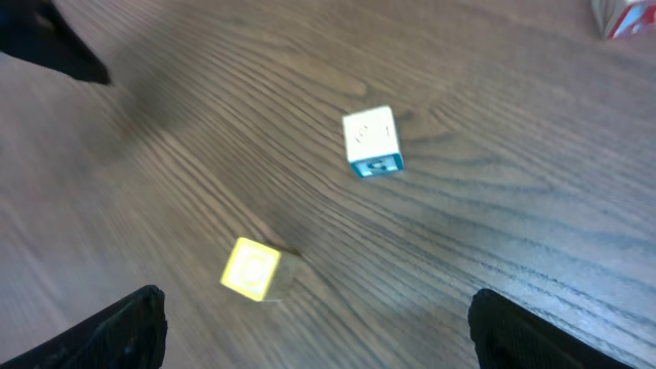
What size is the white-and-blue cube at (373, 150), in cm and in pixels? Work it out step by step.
Real span ≈ 4.0 cm
Edge pixels: (365, 111), (378, 174)
Apparent span = sqrt((378 - 365)^2 + (174 - 111)^2) = 64 px
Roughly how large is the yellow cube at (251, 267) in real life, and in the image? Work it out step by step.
Real span ≈ 4.2 cm
Edge pixels: (229, 258), (291, 285)
Apparent span = sqrt((291 - 229)^2 + (285 - 258)^2) = 68 px
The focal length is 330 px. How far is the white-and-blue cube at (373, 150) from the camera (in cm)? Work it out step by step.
Depth = focal length * real span / apparent span = 330 * 4.0 / 64 = 20.6 cm
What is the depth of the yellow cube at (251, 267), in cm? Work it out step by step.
Depth = focal length * real span / apparent span = 330 * 4.2 / 68 = 20.4 cm
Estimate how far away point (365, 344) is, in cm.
19.0
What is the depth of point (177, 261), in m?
0.251
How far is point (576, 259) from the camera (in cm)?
17.0
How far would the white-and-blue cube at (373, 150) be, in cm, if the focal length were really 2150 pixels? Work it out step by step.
Depth = focal length * real span / apparent span = 2150 * 4.0 / 64 = 134.4 cm
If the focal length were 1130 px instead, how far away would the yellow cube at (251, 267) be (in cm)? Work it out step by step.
Depth = focal length * real span / apparent span = 1130 * 4.2 / 68 = 69.8 cm
